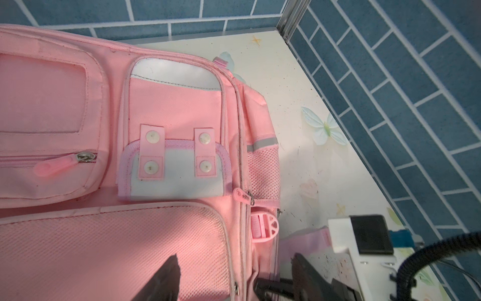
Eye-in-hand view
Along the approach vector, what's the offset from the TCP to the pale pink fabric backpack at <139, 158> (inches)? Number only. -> 3.5
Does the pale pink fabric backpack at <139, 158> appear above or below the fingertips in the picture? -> above
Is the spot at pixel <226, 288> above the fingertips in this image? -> no
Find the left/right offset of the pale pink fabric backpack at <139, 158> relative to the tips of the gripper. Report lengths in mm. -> left 96
